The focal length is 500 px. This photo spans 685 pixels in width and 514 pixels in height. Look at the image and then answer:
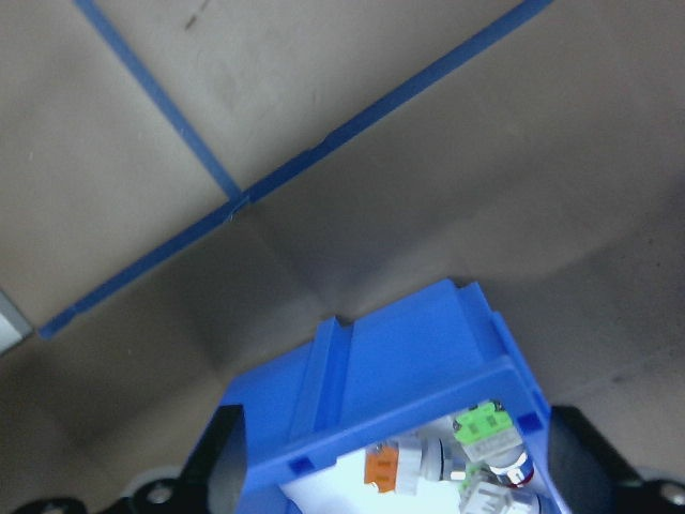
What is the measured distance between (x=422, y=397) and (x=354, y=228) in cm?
13.2

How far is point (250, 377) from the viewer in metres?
0.349

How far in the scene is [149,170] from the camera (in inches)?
12.37

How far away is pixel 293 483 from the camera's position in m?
0.376

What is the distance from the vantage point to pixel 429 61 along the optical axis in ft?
0.931

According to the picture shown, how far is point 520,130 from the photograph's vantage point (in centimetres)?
29.3

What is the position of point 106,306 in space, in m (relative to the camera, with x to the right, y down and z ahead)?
(-0.169, 0.035, 0.348)

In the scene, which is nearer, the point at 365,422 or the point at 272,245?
the point at 365,422

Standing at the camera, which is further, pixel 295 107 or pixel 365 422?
pixel 295 107

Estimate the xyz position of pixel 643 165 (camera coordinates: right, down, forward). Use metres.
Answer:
(0.178, -0.055, 0.296)

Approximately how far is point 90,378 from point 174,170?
17.6 centimetres

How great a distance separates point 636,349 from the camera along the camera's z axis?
1.104 ft

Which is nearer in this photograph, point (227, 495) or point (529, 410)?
point (227, 495)

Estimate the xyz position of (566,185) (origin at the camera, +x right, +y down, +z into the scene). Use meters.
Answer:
(0.134, -0.044, 0.303)

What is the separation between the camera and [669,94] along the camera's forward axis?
28.3 cm

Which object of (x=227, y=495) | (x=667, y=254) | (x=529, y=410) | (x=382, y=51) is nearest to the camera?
(x=227, y=495)

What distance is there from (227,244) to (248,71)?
0.360ft

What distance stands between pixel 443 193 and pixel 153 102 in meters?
0.185

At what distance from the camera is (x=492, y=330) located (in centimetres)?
26.7

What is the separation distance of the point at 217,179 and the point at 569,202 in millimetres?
220

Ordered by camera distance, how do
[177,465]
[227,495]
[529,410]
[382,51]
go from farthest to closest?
[177,465] > [382,51] > [529,410] > [227,495]

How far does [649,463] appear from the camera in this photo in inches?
14.43

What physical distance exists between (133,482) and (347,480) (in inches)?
6.92
